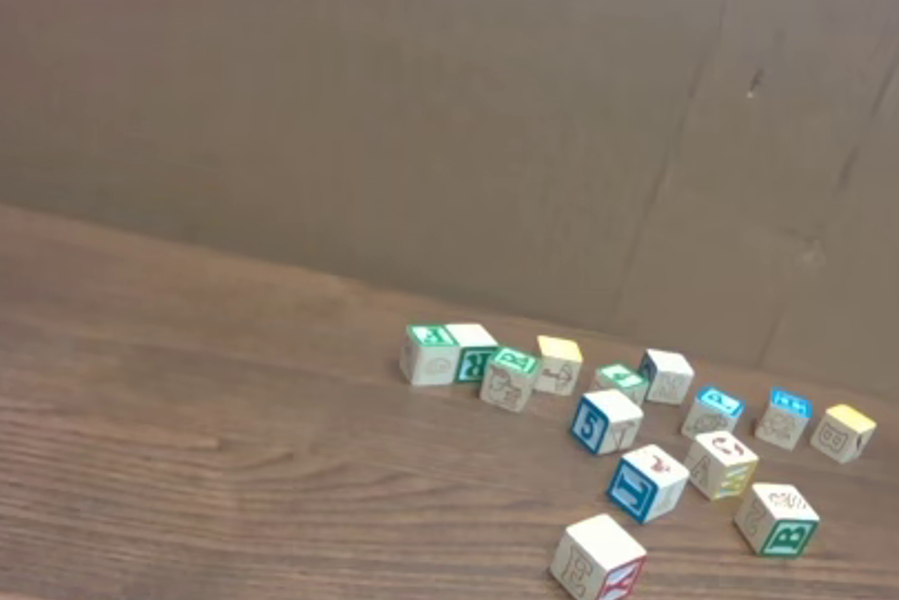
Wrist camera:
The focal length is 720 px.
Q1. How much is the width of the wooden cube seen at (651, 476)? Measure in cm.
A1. 4.0 cm

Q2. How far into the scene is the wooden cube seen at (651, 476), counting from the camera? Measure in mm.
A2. 408 mm

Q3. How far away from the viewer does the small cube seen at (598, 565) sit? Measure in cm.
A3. 33.5 cm

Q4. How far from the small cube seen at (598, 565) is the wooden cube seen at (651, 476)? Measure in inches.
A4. 3.5 in

